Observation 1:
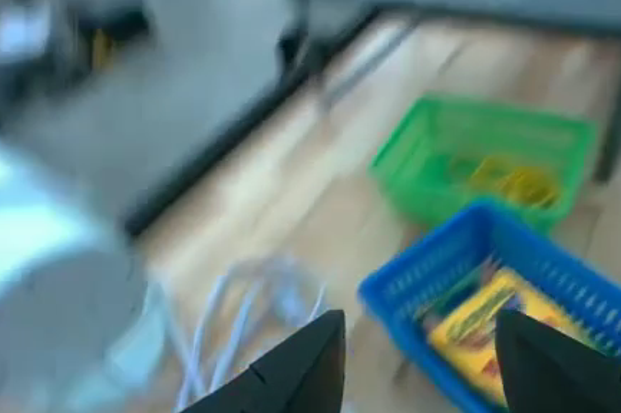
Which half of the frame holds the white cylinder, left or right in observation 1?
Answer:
left
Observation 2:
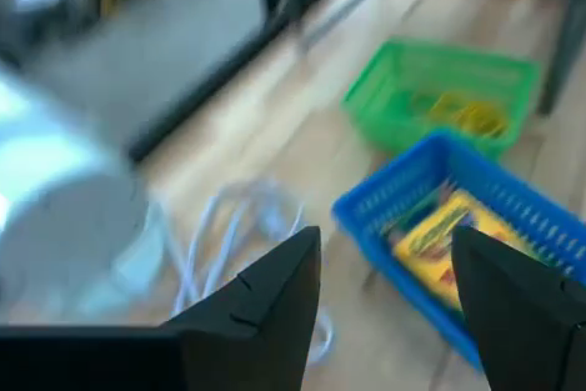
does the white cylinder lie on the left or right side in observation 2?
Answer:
left
